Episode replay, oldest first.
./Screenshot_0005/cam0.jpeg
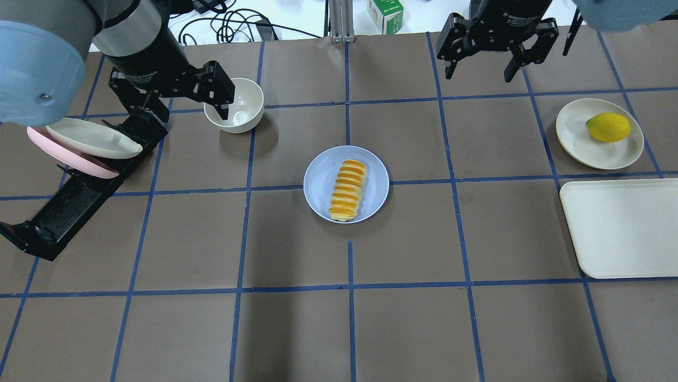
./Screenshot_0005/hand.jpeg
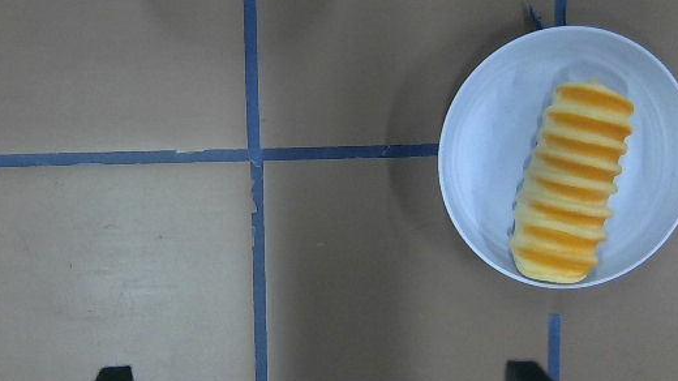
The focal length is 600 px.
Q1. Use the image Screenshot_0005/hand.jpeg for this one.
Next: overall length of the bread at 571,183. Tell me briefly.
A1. Roughly 0.152 m.

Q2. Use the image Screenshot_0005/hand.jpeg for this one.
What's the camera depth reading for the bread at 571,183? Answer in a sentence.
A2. Its depth is about 0.441 m.

